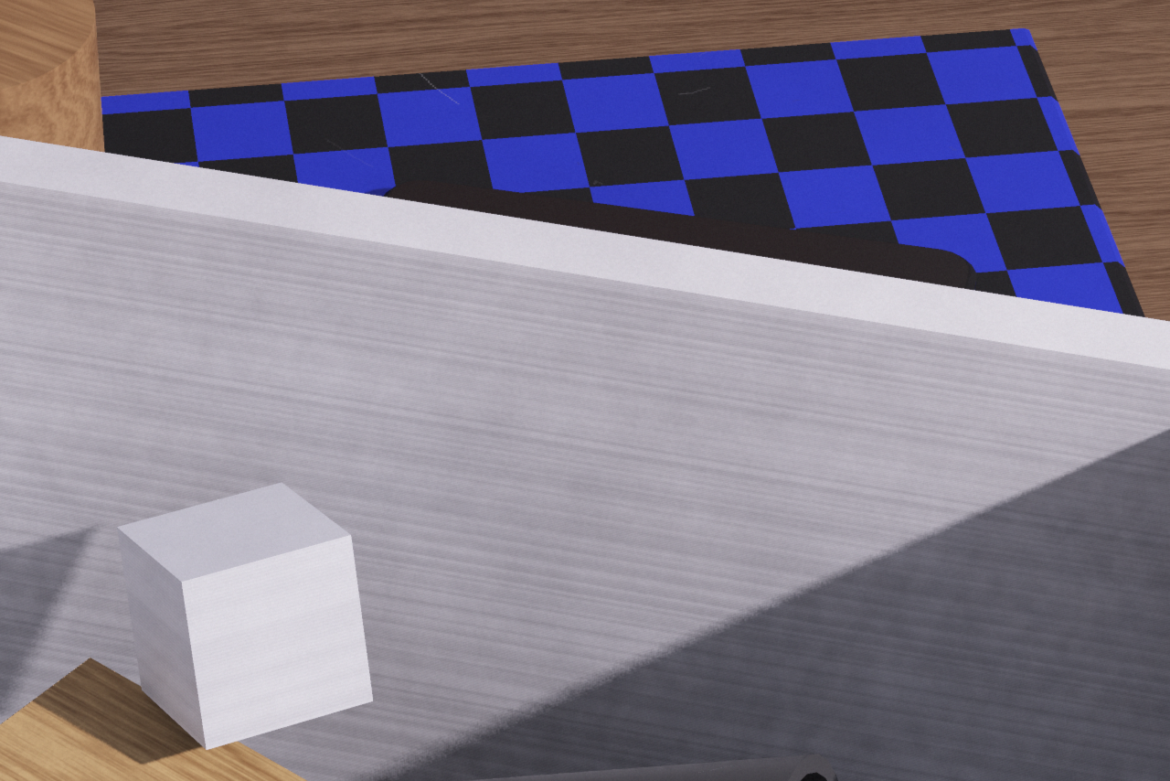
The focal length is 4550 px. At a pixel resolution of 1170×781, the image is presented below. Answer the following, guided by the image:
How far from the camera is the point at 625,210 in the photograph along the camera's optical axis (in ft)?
3.513

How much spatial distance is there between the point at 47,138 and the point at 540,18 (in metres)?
1.627

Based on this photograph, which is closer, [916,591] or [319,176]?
[916,591]

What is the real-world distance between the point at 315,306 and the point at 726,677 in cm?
10.3

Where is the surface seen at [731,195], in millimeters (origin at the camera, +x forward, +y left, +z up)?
(1090, -35, 47)

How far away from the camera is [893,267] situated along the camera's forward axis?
3.459 feet

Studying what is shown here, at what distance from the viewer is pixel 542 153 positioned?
1.103 metres

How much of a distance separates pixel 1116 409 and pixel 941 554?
0.155ft

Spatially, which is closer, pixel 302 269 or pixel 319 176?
pixel 302 269

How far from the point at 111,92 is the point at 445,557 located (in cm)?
175.5

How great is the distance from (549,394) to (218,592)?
0.070 metres

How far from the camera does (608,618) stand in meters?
0.826

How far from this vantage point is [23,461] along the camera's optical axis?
839mm

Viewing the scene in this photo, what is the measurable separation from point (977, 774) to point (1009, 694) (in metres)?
0.021

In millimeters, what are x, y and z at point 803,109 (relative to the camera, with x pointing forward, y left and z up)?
(1119, -54, 69)

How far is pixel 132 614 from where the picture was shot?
0.801 meters

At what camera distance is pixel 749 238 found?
106.3 centimetres

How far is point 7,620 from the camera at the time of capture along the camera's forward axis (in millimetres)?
864

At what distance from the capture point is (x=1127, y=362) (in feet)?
2.499

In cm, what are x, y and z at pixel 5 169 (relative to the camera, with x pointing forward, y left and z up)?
(80.2, 10.2, 3.9)
